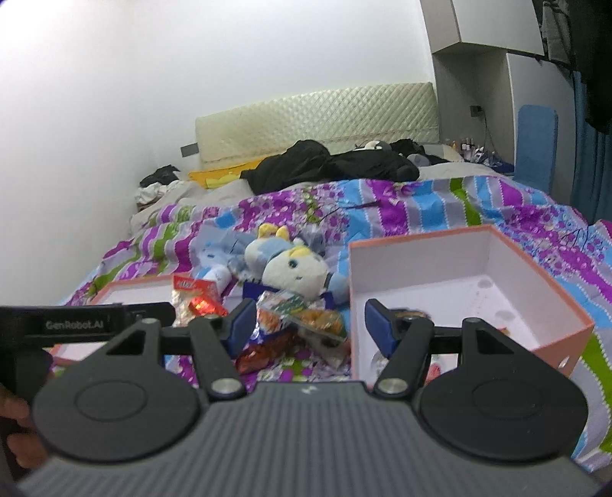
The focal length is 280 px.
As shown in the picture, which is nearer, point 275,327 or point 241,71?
point 275,327

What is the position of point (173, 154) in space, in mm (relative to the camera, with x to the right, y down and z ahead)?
(-1162, -691, 2125)

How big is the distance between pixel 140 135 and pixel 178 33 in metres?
0.93

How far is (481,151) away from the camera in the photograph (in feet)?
5.87

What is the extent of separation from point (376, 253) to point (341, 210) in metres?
0.27

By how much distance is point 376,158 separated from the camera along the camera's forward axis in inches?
42.80

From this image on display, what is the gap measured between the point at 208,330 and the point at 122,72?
2.46m

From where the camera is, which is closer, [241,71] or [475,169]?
[475,169]

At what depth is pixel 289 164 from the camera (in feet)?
3.68

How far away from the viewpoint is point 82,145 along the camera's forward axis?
49.24 inches

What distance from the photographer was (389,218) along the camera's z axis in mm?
779

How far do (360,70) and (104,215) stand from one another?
204.2 cm

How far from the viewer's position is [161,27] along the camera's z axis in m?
1.67

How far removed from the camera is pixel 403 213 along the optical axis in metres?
0.77

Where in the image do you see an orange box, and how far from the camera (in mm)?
(470, 283), 521 mm

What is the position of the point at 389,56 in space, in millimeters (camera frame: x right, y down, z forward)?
(583, -1345, 1747)

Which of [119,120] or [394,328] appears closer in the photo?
[394,328]

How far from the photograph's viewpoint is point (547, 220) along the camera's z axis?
0.62 m
